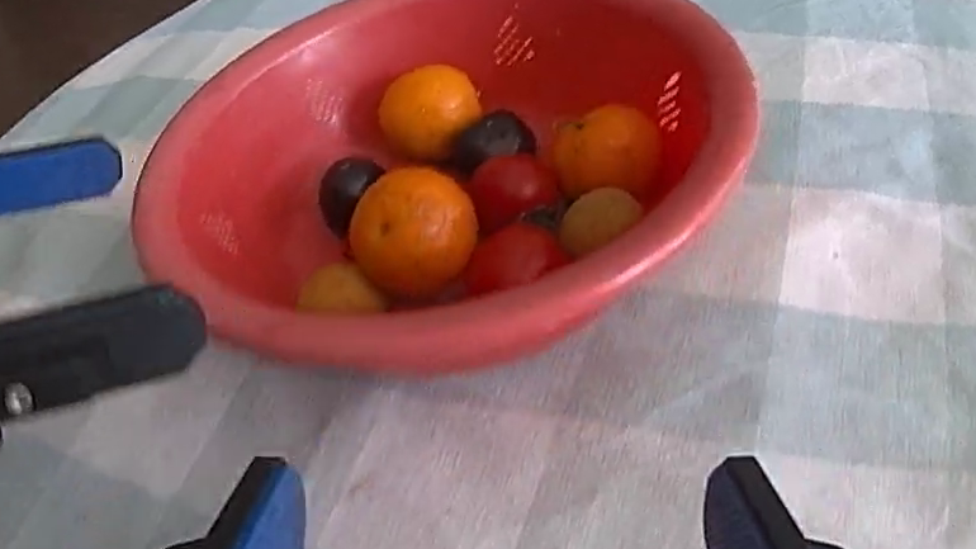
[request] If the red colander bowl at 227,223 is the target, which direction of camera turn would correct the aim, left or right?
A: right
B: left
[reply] B
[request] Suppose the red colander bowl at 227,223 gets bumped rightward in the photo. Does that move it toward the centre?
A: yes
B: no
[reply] A
